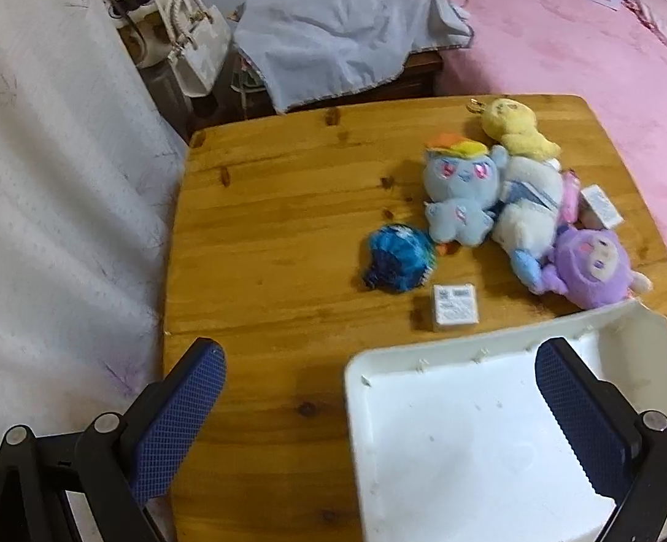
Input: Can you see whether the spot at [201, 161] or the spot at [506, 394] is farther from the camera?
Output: The spot at [201, 161]
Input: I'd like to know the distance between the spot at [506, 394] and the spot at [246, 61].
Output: 83.5 centimetres
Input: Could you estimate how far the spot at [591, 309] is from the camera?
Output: 32.8 centimetres
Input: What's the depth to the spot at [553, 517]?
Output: 28.1 centimetres
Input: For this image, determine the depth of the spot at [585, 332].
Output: 34.1 centimetres
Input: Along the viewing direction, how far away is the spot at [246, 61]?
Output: 76.3 centimetres
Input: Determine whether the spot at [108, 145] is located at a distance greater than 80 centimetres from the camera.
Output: No
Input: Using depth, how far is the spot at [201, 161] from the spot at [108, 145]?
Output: 16.7 centimetres
